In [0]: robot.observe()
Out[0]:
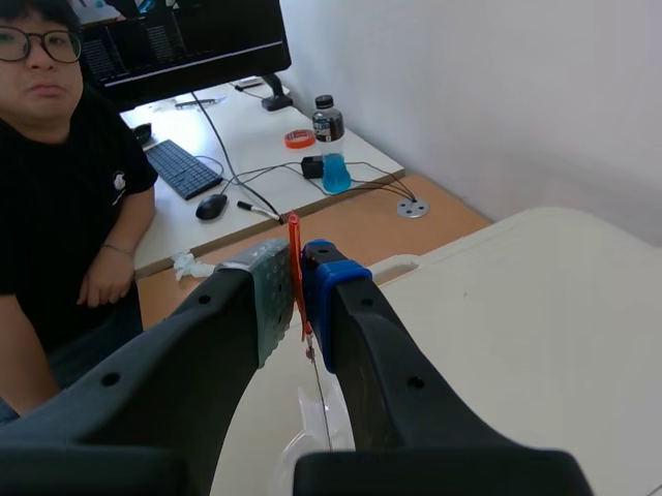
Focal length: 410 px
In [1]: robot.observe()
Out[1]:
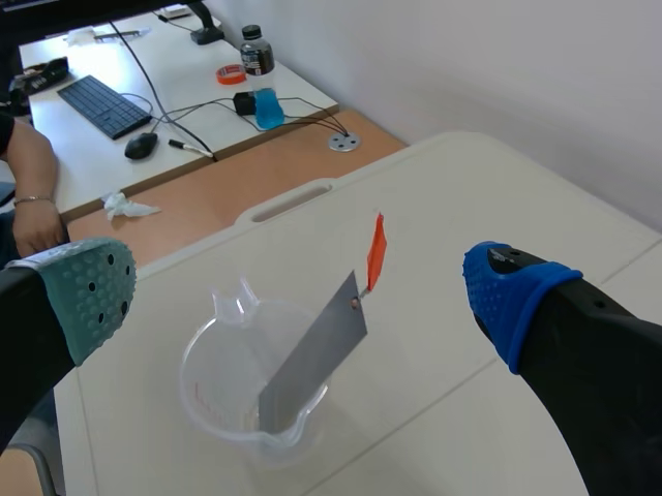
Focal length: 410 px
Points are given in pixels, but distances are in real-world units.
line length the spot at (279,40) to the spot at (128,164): 0.591 m
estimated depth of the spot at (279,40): 1.196 m
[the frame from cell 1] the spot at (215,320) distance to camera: 0.269 m
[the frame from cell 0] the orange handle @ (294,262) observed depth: 0.124 m
